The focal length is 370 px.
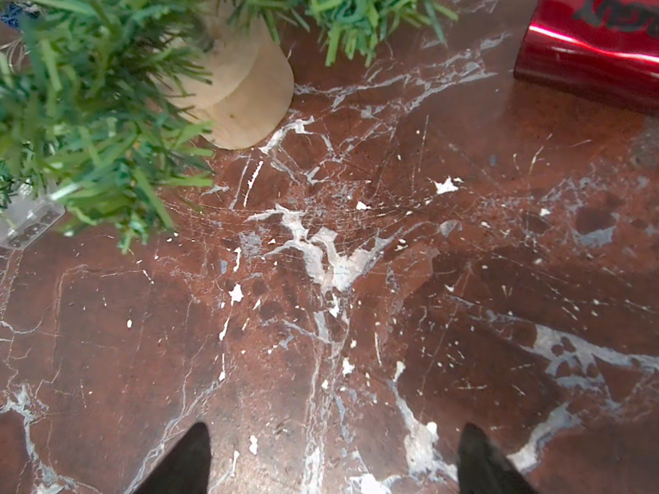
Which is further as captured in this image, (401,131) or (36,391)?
(36,391)

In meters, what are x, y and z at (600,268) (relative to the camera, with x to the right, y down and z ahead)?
(0.134, 0.010, 0.183)

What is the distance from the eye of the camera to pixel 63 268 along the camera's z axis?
28.8cm

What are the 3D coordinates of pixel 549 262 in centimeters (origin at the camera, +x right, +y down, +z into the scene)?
(11.3, 0.7, 19.0)

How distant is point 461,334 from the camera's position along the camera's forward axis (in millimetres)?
195

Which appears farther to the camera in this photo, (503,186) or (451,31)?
(451,31)

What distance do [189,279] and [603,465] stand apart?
0.792 feet

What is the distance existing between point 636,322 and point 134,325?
289mm

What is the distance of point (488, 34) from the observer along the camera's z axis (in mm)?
225

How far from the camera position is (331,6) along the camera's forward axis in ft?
0.403

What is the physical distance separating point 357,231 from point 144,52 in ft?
0.472

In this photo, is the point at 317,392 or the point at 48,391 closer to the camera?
the point at 317,392

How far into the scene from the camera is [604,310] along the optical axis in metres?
0.179

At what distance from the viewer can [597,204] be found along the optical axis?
0.619 ft

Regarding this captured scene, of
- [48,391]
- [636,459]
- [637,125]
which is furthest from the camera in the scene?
[48,391]

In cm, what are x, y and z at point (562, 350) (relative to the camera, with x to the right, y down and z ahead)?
(11.3, 4.6, 18.1)

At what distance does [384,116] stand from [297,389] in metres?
0.164

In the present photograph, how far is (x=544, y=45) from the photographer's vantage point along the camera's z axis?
0.581ft

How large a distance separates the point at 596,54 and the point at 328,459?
0.748 feet

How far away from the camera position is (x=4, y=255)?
0.311 meters

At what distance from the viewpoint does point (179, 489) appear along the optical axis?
7.6 centimetres

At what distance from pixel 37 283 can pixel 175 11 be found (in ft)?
0.907

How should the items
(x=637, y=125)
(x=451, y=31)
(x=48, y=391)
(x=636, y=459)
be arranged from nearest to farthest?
(x=636, y=459), (x=637, y=125), (x=451, y=31), (x=48, y=391)
